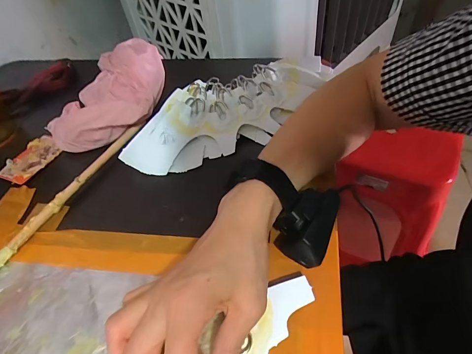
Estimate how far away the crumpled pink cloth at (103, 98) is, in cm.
42.6
